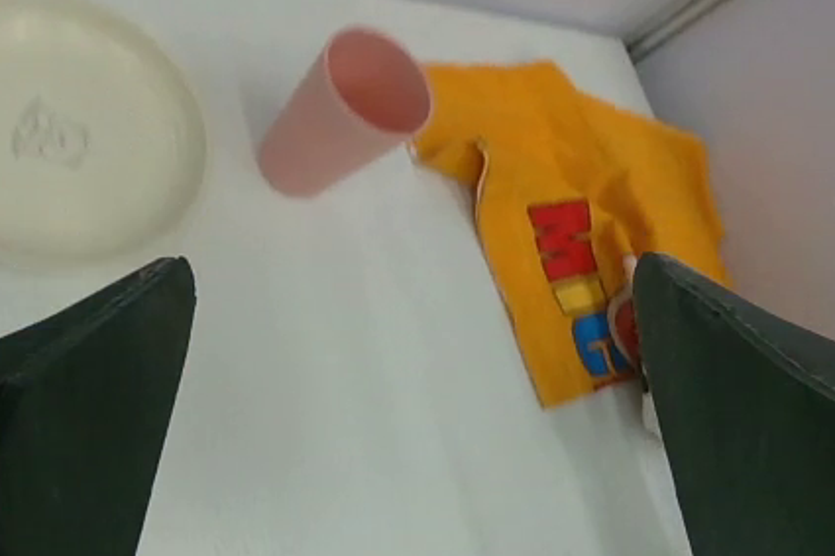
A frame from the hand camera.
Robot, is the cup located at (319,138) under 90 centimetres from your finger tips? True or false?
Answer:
true
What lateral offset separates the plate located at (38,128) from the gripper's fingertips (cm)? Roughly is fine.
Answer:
left 24 centimetres
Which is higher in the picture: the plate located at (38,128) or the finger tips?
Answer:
the plate located at (38,128)
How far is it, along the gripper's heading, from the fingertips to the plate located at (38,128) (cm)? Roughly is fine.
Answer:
about 26 centimetres
